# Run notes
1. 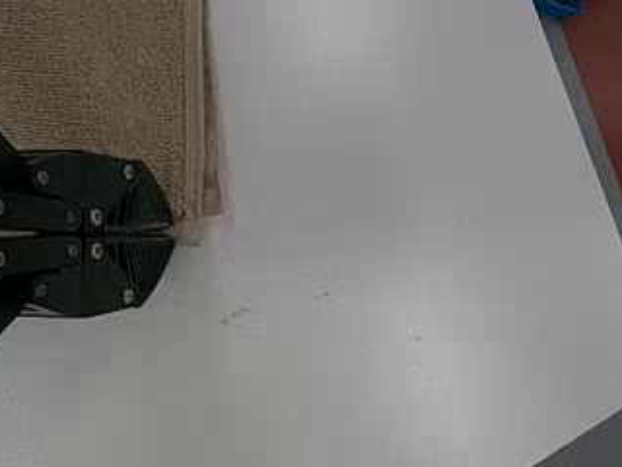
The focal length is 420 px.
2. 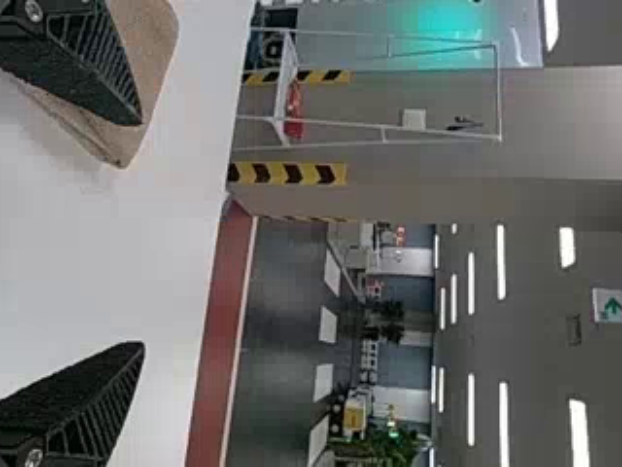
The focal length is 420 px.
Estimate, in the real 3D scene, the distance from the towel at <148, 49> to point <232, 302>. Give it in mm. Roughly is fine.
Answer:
About 2769 millimetres apart.
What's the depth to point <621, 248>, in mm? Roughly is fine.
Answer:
The depth is 3067 millimetres.
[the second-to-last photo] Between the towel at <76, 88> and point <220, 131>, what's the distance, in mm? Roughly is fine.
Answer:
It's about 72 millimetres.
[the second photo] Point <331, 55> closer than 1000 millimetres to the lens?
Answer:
No.
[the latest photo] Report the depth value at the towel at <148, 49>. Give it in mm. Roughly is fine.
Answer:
I'd estimate 411 millimetres.
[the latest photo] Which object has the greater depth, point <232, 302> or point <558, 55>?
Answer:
The more distant is point <558, 55>.
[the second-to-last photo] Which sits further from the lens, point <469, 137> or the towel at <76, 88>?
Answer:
Point <469, 137> is more distant.
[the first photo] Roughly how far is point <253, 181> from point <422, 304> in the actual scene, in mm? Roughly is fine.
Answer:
I get 120 millimetres.
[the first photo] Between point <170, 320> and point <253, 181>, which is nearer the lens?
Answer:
That would be point <170, 320>.
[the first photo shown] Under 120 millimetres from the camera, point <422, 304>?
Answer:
No.
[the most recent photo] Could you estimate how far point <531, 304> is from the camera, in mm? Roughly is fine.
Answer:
5068 millimetres from the camera.
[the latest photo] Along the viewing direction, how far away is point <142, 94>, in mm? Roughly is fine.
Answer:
Roughly 410 millimetres.
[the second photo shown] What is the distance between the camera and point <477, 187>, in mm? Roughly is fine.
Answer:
It's about 2349 millimetres away.
